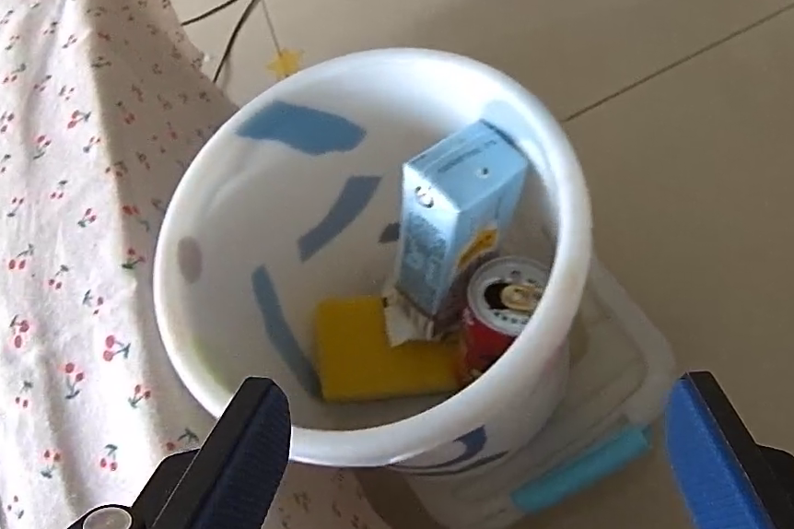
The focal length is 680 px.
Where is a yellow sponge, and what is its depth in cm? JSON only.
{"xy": [358, 367], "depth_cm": 40.0}
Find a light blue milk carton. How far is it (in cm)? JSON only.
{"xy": [461, 188], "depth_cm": 30.3}
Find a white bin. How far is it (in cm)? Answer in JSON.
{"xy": [282, 217], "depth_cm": 36.1}
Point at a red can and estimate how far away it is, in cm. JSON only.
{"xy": [507, 288], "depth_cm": 33.9}
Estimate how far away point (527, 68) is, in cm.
68.5
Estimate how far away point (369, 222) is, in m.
0.421
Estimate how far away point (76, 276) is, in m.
0.289
